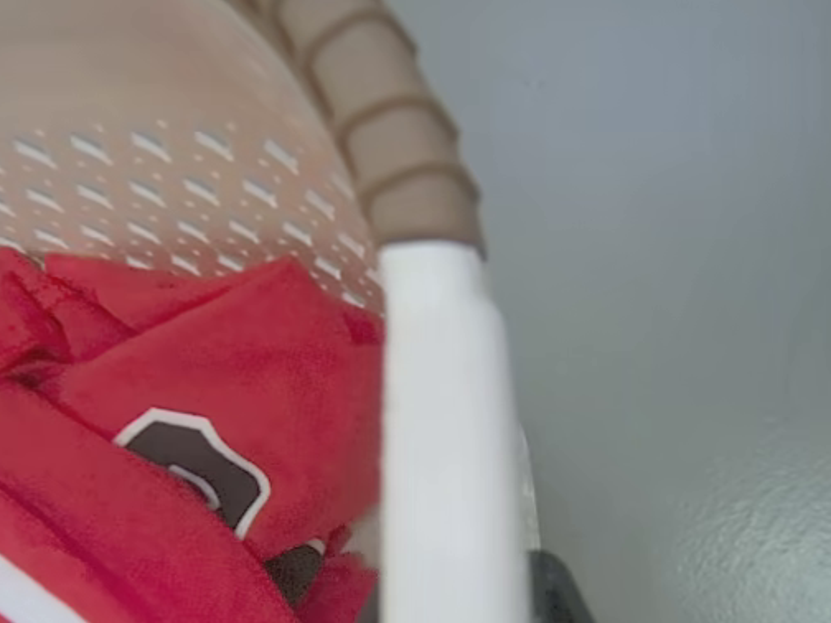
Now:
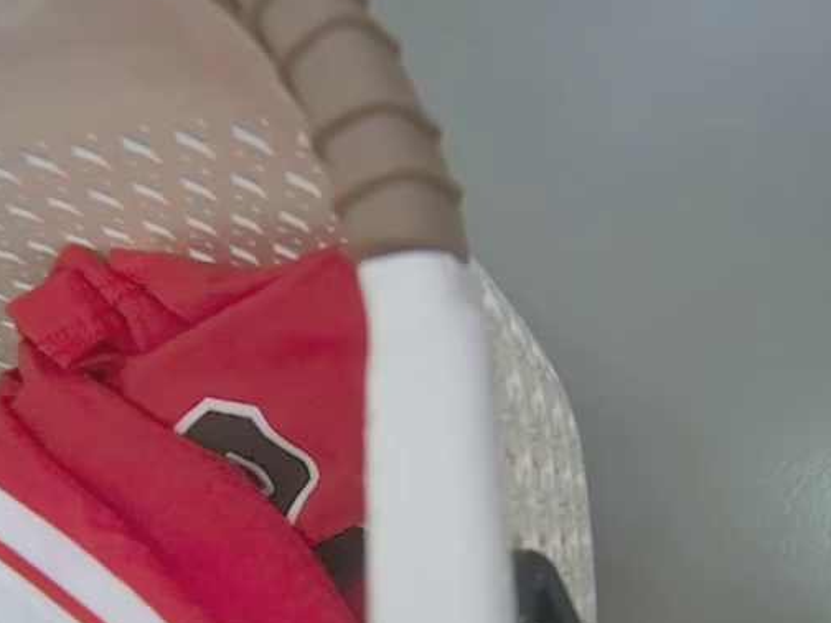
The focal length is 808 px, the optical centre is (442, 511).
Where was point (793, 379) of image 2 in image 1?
[687, 407]
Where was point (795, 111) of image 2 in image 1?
[681, 140]
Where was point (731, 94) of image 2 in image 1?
[618, 123]
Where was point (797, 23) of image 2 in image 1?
[681, 55]
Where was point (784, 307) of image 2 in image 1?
[675, 334]
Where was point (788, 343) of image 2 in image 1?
[681, 371]
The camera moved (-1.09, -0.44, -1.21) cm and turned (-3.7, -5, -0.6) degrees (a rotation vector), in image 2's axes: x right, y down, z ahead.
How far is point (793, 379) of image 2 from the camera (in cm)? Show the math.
Same point in image 1: (687, 407)
Lens distortion: small
Without the rotation = (687, 407) rotated by (3.7, 5, 0.6) degrees = (771, 352)
Parallax in y = 352 − 379 = -27 px
Pixels from centre = 352 − 511 = -159 px
Depth = (focal length × move down − pixels from centre × move ahead) ÷ parallax = (808 × (-0.44) − (-159) × (-1.21)) ÷ (-27) = (-355.52 − 192.39) ÷ (-27) = -547.91 ÷ (-27) = 20.3 cm
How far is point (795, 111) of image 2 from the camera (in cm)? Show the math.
Same point in image 1: (681, 140)
Lens distortion: small
Without the rotation = (681, 140) rotated by (3.7, 5, 0.6) degrees = (774, 65)
Parallax in y = 65 − 111 = -46 px
Pixels from centre = 65 − 511 = -446 px
Depth = (focal length × move down − pixels from centre × move ahead) ÷ parallax = (808 × (-0.44) − (-446) × (-1.21)) ÷ (-46) = (-355.52 − 539.66) ÷ (-46) = -895.18 ÷ (-46) = 19.5 cm
